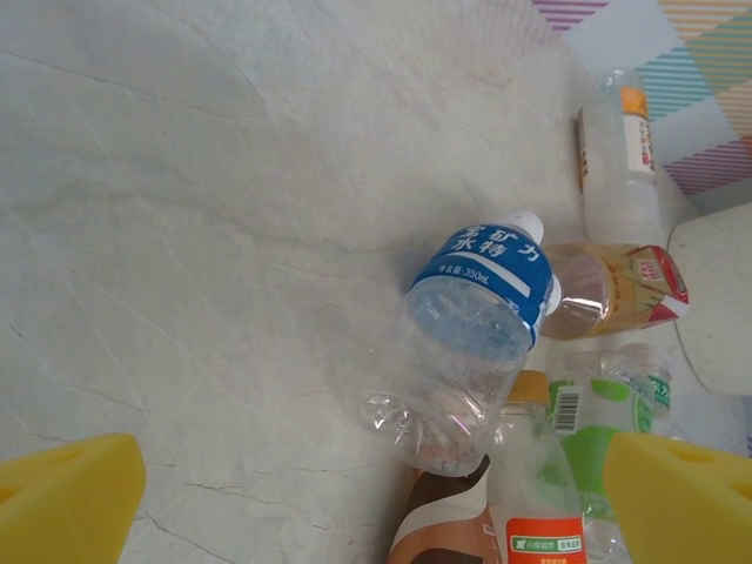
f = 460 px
(1) Relative to the blue-labelled bottle, is the gripper on the right?
Solution: no
(2) If the gripper moves 10 cm forward, will its fingertips undershoot the blue-labelled bottle?
Solution: no
(3) Is 20 cm forward too short, in the sense that the gripper's fingertips would stop short of the orange label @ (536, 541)?
Solution: no
(4) Which lateral direction in the image, right or left, should the orange label be shifted to align with the gripper?
Solution: left
